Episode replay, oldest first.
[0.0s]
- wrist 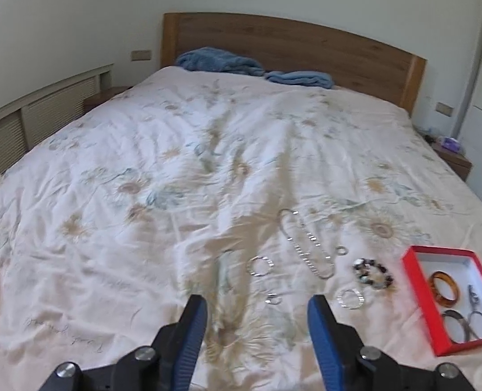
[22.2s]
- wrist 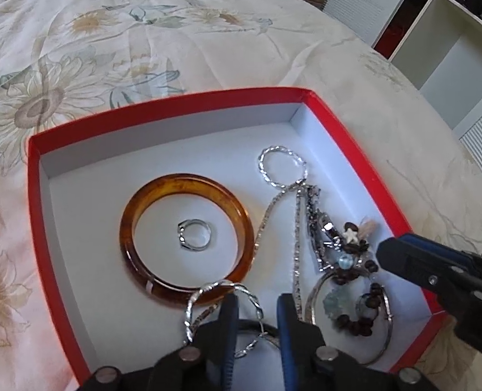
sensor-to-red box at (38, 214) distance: 10.6 cm
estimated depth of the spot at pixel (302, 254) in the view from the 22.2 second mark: 16.9 cm
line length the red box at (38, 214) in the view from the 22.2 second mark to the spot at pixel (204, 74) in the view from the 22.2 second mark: 18.5 cm
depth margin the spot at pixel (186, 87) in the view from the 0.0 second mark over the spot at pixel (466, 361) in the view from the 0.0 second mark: 108.3 cm
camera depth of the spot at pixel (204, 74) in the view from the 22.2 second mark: 23.4 cm
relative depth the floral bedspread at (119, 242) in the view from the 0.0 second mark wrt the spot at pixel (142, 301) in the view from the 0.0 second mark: 8.8 cm
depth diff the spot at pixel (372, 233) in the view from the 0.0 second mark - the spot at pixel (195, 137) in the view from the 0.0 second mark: -27.8 cm
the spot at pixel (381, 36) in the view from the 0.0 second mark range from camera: 149.9 cm
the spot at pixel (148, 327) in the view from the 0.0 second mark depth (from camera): 28.7 cm
